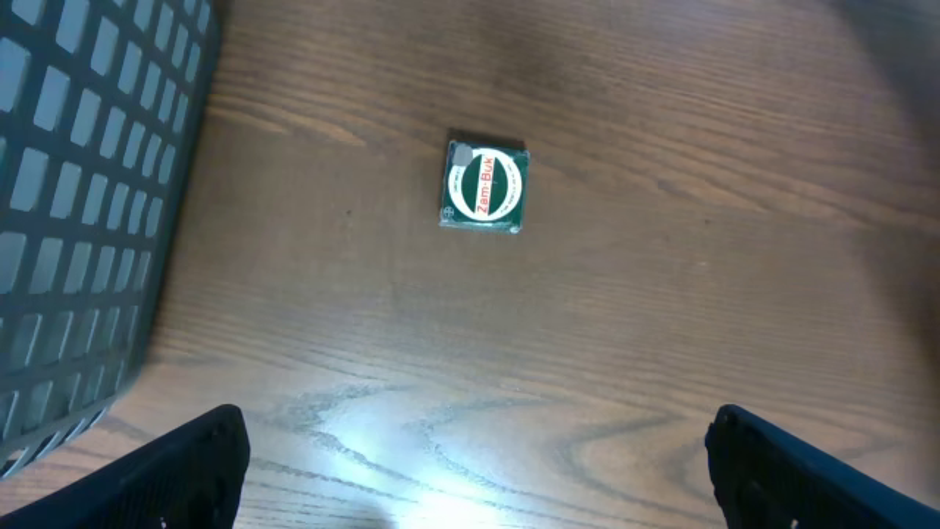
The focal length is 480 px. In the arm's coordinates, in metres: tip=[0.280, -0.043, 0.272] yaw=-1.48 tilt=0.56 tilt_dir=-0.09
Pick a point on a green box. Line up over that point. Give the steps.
Green box: pixel (485, 187)
Spot straight below the gripper: (432, 342)
Gap right in the image ≈ 0.037 m
Gap up in the image ≈ 0.118 m
Image right, in the arm's axes = (cos(yaw), sin(yaw)) = (cos(-1.48), sin(-1.48)) = (0.091, -0.996)
Image up, in the arm's axes = (-sin(yaw), cos(yaw)) = (0.996, 0.091)
Move = gap right × image right + gap up × image up = 0.037 × (0.091, -0.996) + 0.118 × (0.996, 0.091) = (0.121, -0.026) m
Target = tip + move = (0.280, -0.043) + (0.121, -0.026) = (0.401, -0.069) m
Distance to move = √(0.121² + (-0.026)²) = 0.124 m
Lined up before moving (within 0.02 m)? 0.124 ≥ 0.02, so no
